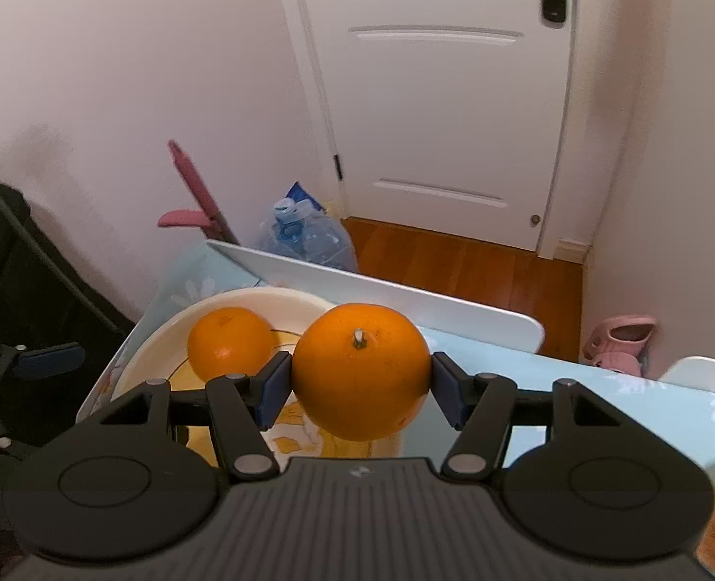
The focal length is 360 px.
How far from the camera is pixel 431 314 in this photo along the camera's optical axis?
0.234 metres

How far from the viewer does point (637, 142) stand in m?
0.657

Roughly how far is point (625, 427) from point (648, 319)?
23.82 inches

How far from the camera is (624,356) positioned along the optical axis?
19.77 inches

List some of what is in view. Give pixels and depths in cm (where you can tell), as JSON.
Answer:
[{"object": "water bottle", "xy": [309, 241]}, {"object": "white door", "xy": [451, 109], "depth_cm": 94.3}, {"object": "plate", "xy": [158, 333], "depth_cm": 24.1}]

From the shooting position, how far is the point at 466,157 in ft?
3.468

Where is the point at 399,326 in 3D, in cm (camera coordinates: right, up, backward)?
(1.5, -1.3, -13.0)

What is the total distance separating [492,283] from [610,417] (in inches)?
47.57

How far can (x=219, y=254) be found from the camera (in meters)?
0.284

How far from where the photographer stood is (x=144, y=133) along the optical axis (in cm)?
62.1

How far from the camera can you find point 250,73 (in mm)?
839

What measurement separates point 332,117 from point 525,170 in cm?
65.6

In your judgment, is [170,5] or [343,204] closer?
[170,5]

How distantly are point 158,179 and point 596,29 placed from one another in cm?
110.2

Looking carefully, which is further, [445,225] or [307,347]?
[445,225]

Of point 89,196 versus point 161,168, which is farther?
point 161,168

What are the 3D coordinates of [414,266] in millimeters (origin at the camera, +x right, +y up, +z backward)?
(207, 86, -1303)

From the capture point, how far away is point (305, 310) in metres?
0.241
